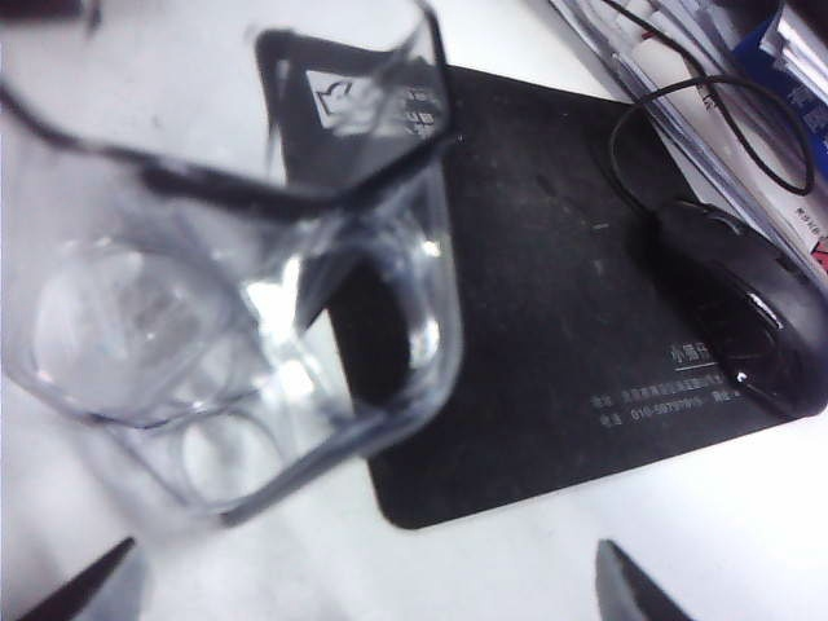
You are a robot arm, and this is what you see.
Q: What's the lateral misalignment of the black mouse near 739,311 relative to the jaws? Report lengths in inches. Number only. Positive means left.
A: -5.8
Q: How far off is the black mouse near 739,311 from whoever took this picture? Report lengths in inches. Number only.
A: 10.4
